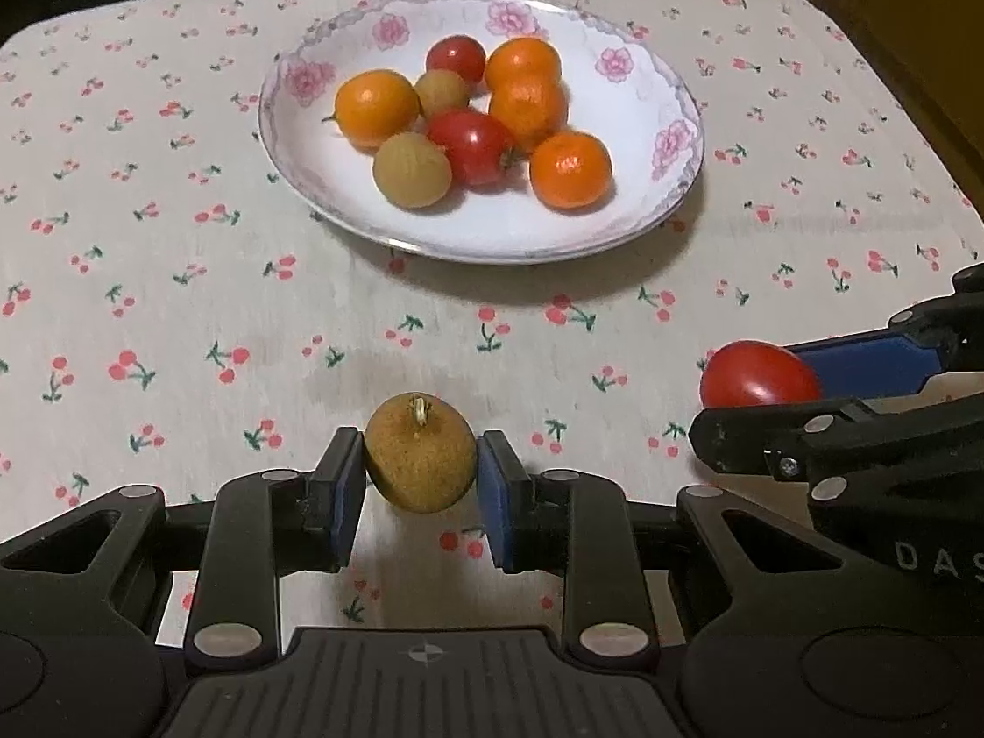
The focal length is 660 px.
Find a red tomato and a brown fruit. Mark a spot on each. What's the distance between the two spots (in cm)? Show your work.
Red tomato: pixel (745, 374), depth ≈ 16.4 cm
Brown fruit: pixel (419, 441), depth ≈ 14.8 cm
Offset in the image plane ≈ 9.0 cm
Depth offset = 16.4 - 14.8 = 1.6 cm
Straight-line distance = √(offset in the image plane² + depth offset²) = √(9.0² + 1.6²) = 9.1 cm
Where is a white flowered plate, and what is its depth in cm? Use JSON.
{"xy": [628, 97], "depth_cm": 29.4}
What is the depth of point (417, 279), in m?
0.249
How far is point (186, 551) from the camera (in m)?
0.092
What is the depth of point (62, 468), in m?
0.197
